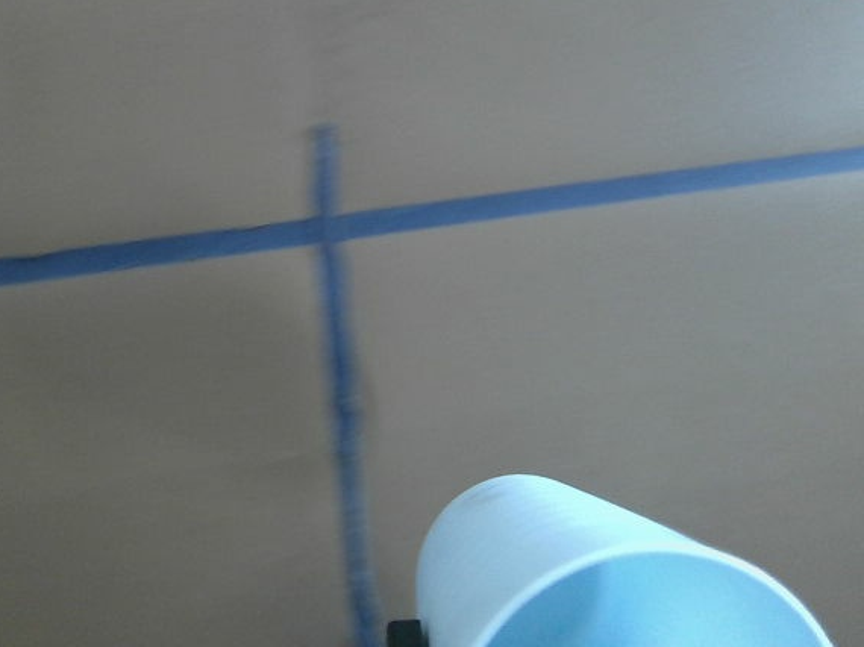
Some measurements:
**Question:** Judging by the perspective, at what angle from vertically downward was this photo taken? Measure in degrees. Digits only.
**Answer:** 15

